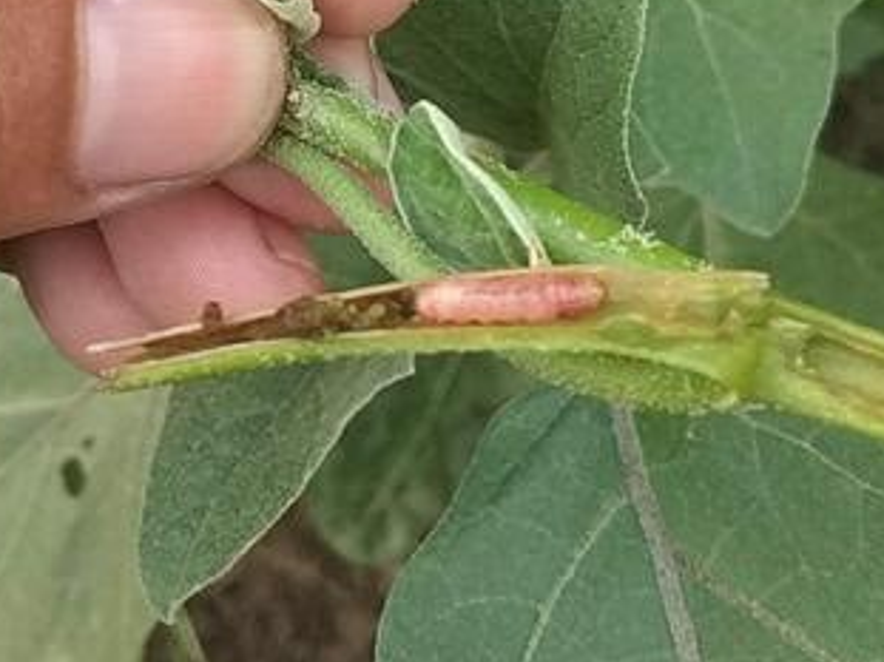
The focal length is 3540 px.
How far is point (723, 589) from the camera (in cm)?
29.3
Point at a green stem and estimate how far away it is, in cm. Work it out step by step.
Pixel: (353, 208)
Edges: (274, 134), (436, 274)
Size in pixels = sqrt((436 - 274)^2 + (274 - 134)^2) = 214 px
Physical size: about 1.5 cm
Depth = focal length * physical size / size in pixels = 3540 * 1.5 / 214 = 24.8 cm
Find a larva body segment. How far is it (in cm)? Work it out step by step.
Pixel: (510, 296)
Edges: (416, 302), (606, 294)
Size in pixels = sqrt((606 - 416)^2 + (302 - 294)^2) = 190 px
Physical size: about 1.2 cm
Depth = focal length * physical size / size in pixels = 3540 * 1.2 / 190 = 22.4 cm
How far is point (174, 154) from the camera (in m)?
0.269
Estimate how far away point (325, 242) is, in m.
0.312
